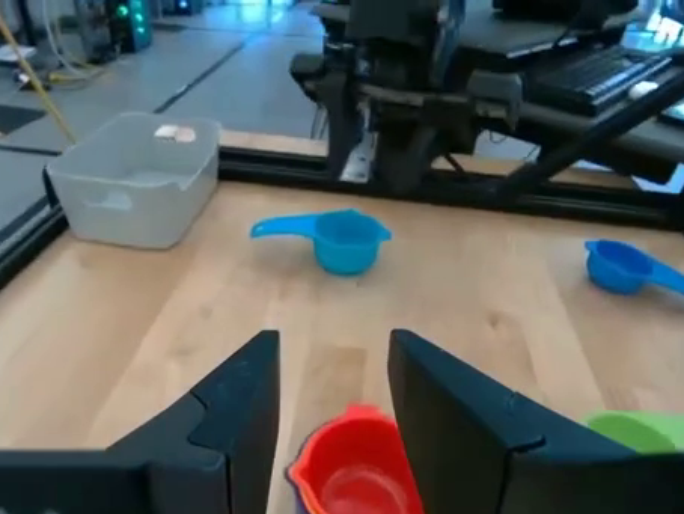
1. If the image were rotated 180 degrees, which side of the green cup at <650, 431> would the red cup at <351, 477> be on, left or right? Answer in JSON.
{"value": "right"}
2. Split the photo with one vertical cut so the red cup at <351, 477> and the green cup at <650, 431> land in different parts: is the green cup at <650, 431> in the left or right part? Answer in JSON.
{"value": "right"}
